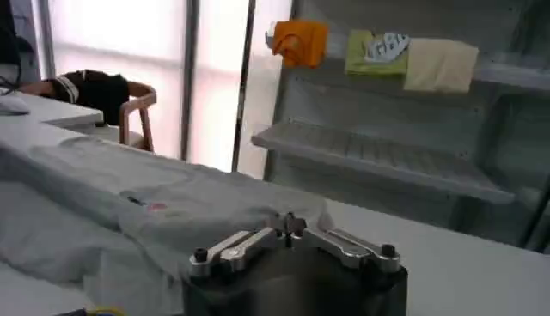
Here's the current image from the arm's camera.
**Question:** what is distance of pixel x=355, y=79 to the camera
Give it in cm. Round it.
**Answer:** 129

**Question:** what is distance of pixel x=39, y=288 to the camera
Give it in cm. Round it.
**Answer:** 26

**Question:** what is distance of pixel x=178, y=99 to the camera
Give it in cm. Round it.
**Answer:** 189

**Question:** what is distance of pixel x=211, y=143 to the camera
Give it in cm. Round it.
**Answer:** 188

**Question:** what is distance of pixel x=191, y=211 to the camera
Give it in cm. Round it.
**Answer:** 42

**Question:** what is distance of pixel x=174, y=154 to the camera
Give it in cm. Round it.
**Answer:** 202

